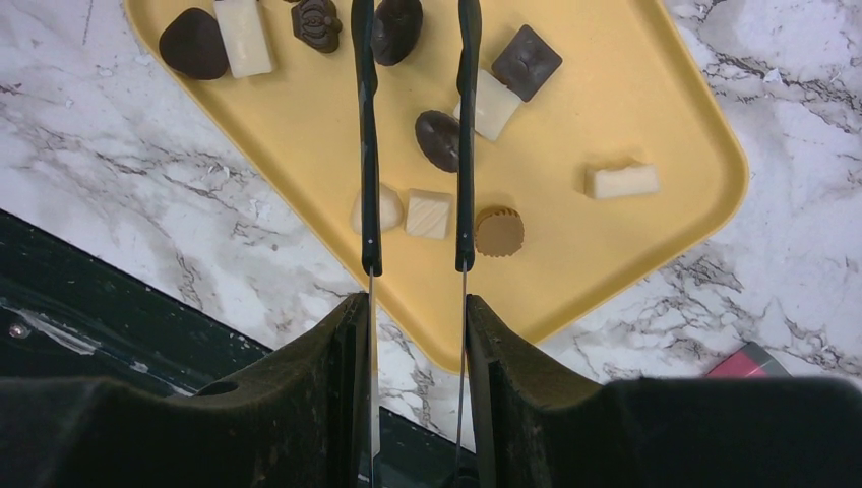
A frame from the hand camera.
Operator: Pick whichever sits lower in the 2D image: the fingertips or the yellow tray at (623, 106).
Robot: The fingertips
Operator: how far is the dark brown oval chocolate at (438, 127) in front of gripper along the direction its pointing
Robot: Approximately 116 millimeters
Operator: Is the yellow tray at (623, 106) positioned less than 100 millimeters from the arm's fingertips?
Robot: No
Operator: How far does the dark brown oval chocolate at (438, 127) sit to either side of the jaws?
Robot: Right: 8 millimeters
